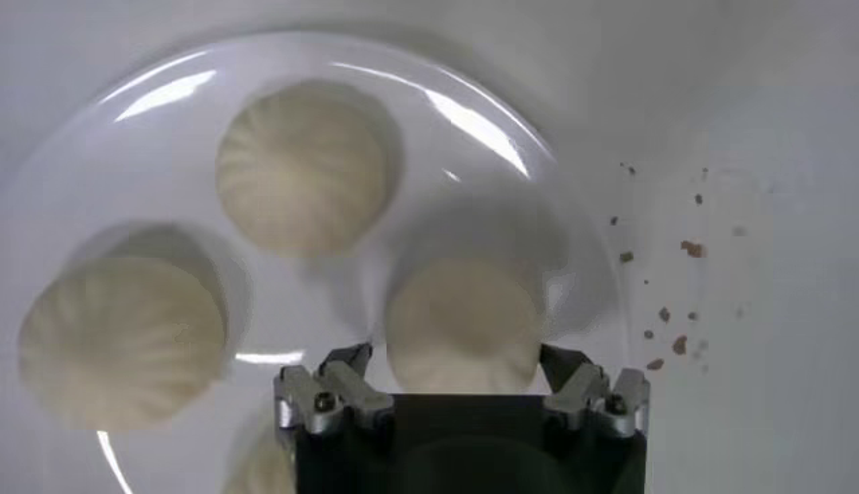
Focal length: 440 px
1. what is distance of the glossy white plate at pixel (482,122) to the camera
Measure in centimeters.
I'd estimate 22.3cm.
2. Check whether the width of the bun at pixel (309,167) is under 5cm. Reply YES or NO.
NO.
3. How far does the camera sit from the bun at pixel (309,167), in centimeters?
I'd say 20.8cm.
